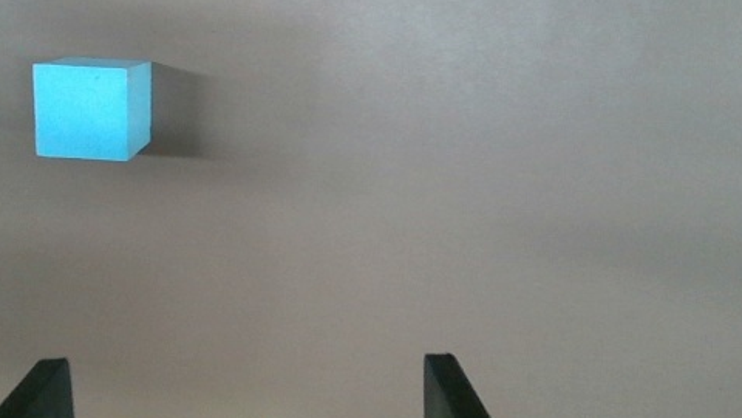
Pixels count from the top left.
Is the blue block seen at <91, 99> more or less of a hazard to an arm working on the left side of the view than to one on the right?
More
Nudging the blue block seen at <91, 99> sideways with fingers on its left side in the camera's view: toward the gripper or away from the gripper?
Toward the gripper
